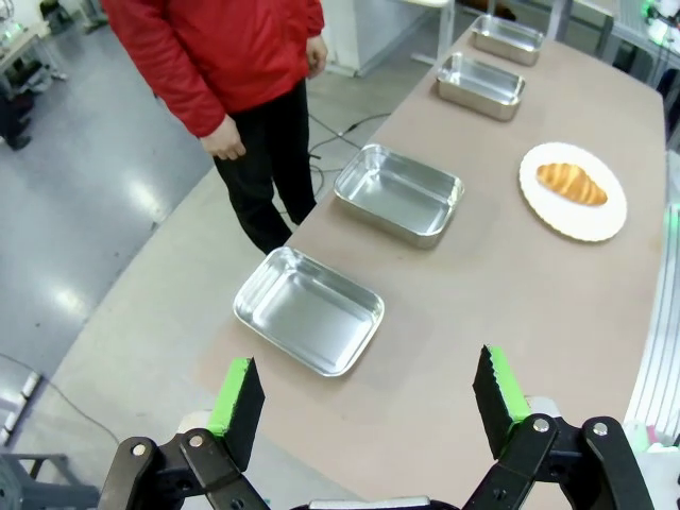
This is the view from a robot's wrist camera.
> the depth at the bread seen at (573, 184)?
0.579 m
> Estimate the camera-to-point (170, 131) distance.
2.189 m
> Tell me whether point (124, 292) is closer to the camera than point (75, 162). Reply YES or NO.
YES
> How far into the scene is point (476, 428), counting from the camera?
0.452 m
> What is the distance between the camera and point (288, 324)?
0.540 m
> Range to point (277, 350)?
0.529 m
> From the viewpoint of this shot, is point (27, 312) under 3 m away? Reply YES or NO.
YES
